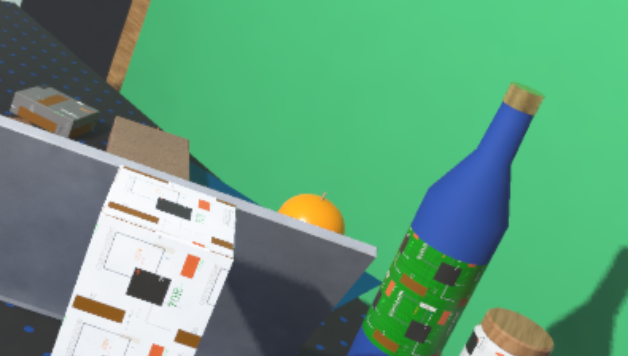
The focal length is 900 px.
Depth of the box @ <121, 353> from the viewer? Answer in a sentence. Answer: From the viewpoint of this photo, the box @ <121, 353> is 491 millimeters away.
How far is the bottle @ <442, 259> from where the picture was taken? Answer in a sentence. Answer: The distance from the camera to the bottle @ <442, 259> comes out to 785 millimeters.
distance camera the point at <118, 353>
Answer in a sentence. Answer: The picture puts the point at <118, 353> at a depth of 491 millimeters.
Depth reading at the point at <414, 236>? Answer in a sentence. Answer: Relative to the camera, the point at <414, 236> sits at a depth of 803 millimeters.
